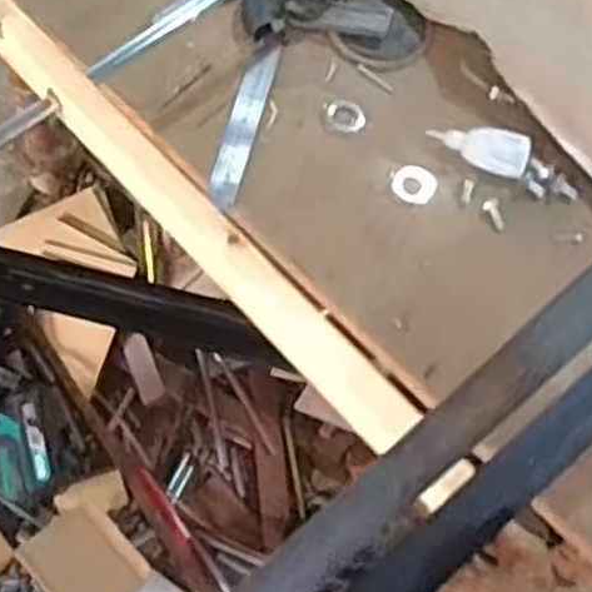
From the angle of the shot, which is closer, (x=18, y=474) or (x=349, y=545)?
(x=349, y=545)

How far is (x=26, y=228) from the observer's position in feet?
5.42

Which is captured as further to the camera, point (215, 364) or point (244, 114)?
point (215, 364)

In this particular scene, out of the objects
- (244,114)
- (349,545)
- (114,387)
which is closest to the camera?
(349,545)

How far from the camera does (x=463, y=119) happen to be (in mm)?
868

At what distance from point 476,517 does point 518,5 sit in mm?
541

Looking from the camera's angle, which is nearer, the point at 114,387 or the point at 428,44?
the point at 428,44

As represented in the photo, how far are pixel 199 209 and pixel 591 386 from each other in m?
0.29

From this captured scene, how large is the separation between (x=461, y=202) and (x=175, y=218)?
11.65 inches

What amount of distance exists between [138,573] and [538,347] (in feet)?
1.96

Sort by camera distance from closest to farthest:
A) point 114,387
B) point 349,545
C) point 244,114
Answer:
point 349,545, point 244,114, point 114,387

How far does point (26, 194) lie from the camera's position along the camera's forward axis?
1.79 metres

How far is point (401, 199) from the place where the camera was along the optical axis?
2.730ft

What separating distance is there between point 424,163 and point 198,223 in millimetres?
280

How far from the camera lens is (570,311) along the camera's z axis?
0.41 meters

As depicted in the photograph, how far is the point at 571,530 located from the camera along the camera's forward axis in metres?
0.71

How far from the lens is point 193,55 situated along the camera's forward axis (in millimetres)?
867

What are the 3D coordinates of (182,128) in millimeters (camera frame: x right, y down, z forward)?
(-109, -159, 841)

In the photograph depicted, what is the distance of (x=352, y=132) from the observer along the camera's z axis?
861 mm

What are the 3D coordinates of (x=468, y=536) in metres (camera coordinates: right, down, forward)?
(0.105, 0.150, 0.574)

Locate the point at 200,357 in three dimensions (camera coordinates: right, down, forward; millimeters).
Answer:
(-172, 110, 1581)

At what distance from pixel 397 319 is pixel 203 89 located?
11.56 inches

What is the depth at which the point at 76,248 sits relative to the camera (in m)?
1.64
